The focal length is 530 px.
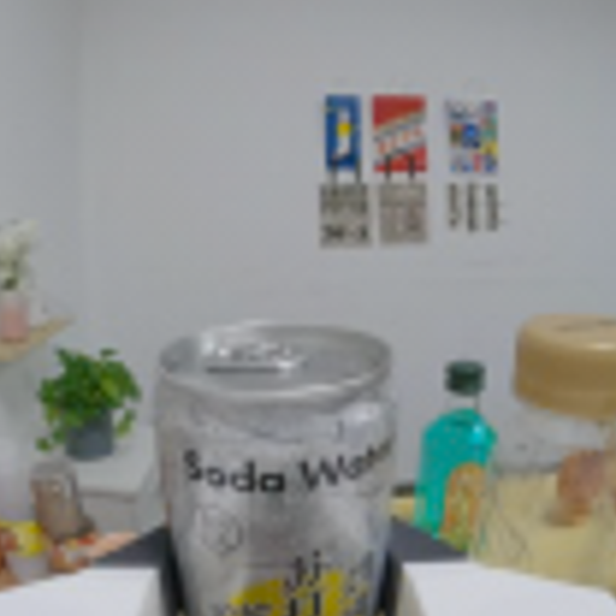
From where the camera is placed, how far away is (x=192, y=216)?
1.874 metres

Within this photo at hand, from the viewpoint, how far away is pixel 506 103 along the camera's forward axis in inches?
71.66

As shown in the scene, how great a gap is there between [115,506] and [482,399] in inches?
59.01

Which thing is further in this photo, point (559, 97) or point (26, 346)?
point (559, 97)

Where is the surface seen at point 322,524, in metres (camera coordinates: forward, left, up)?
(0.088, -0.003, -0.039)

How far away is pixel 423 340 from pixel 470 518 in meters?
1.803

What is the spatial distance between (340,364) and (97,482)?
126.0cm

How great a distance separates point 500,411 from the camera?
2.066 m

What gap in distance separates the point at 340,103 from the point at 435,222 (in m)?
0.568

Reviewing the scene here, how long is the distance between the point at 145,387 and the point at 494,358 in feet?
4.643

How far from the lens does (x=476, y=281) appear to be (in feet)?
6.396

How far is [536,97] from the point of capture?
5.967ft

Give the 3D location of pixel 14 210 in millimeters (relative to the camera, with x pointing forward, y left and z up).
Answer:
(1340, 866, 280)

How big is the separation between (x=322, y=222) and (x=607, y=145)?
128.5cm

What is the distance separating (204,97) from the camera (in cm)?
178.9

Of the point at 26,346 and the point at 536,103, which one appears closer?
the point at 26,346

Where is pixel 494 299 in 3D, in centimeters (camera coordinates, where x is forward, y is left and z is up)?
(196.6, -74.2, 2.6)

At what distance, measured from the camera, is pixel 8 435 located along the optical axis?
51.24 inches

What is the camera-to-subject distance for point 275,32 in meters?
1.748

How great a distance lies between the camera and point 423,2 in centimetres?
173.6

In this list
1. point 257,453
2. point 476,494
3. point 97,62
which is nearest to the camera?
point 257,453

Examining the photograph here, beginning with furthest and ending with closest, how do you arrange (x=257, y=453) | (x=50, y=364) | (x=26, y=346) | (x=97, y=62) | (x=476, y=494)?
(x=97, y=62), (x=50, y=364), (x=26, y=346), (x=476, y=494), (x=257, y=453)
